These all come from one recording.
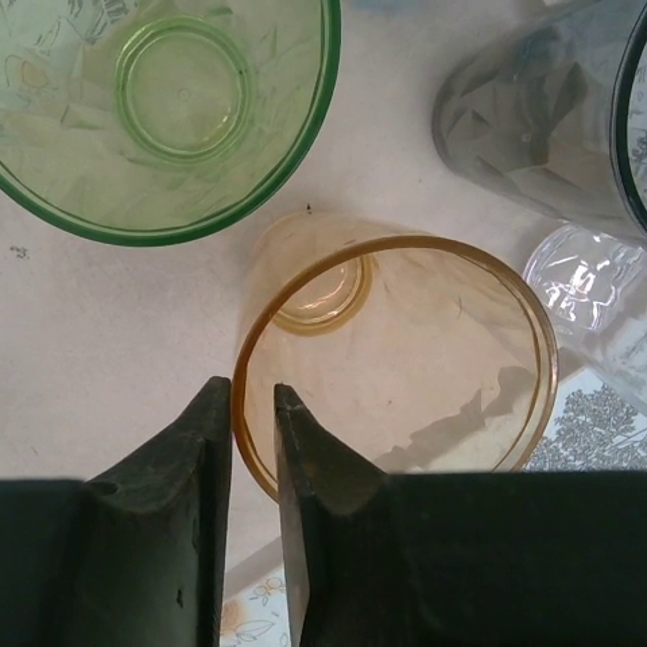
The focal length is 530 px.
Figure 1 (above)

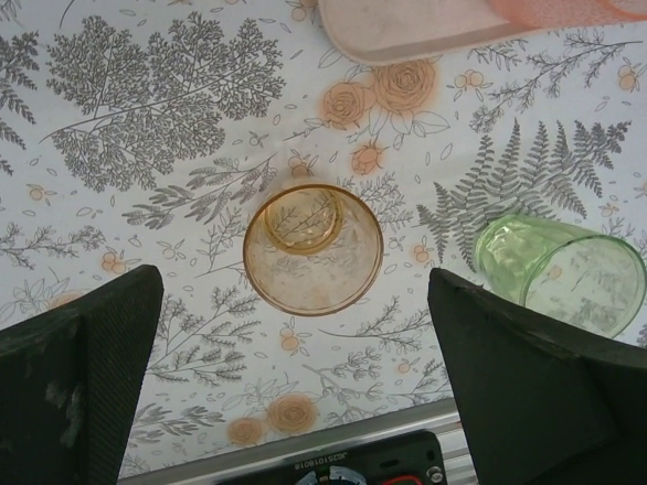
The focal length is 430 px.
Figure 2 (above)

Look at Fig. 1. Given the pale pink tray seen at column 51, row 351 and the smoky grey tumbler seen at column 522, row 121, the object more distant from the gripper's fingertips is the pale pink tray.
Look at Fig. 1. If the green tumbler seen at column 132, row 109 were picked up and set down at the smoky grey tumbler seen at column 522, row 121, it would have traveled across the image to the right.
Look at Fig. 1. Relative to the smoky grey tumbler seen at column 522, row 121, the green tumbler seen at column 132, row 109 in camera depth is farther.
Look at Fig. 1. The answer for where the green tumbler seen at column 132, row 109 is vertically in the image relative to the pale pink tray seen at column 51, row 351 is up.
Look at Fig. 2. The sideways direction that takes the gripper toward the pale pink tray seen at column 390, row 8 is right.
